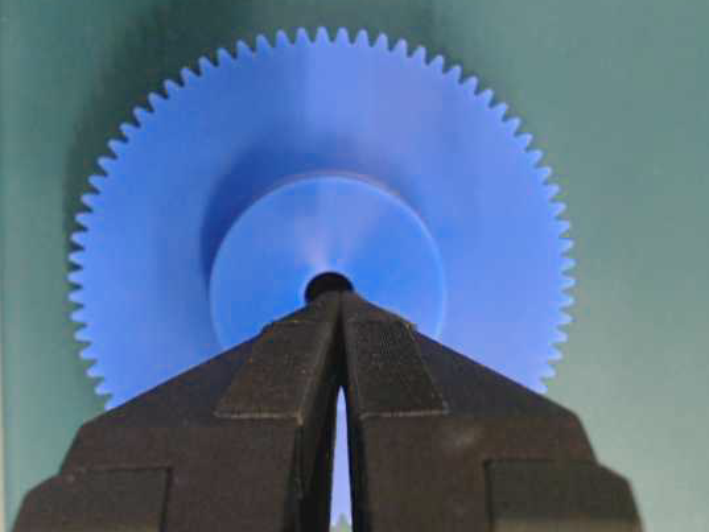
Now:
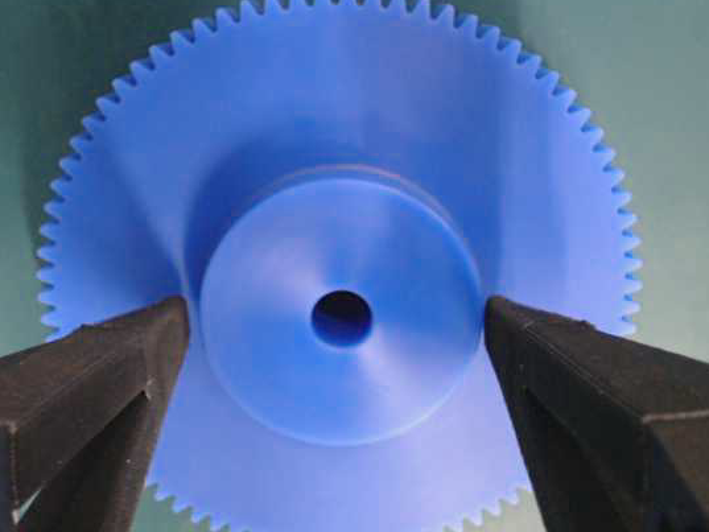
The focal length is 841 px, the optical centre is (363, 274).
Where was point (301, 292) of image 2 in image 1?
[299, 270]
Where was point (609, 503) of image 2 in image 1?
on the gripper
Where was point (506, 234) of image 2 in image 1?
[464, 236]
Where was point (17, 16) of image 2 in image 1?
[80, 39]
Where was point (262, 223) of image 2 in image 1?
[270, 209]
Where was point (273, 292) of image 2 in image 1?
[275, 268]
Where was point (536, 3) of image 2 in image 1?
[492, 61]
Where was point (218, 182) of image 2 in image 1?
[235, 178]
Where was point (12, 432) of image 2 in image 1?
on the gripper
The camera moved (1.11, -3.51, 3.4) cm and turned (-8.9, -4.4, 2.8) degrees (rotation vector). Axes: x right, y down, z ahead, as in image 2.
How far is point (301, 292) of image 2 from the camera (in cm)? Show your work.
Match in image 1: (299, 270)
Lens distortion: small
Without the rotation = (299, 270) rotated by (8.9, 4.4, -2.8) degrees = (360, 140)
Shift in y = 140 − 292 = -152 px
Pixels from centre = 140 − 274 = -134 px
Depth = (focal length × move down − pixels from centre × move ahead) ÷ shift = (841 × (-3.51) − (-134) × 3.4) ÷ (-152) = (-2951.91 − (-455.6)) ÷ (-152) = -2496.31 ÷ (-152) = 16.4 cm
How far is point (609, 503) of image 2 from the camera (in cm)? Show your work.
Match in image 1: it moves with the camera, so can't triangulate
Depth ≈ 12.9 cm
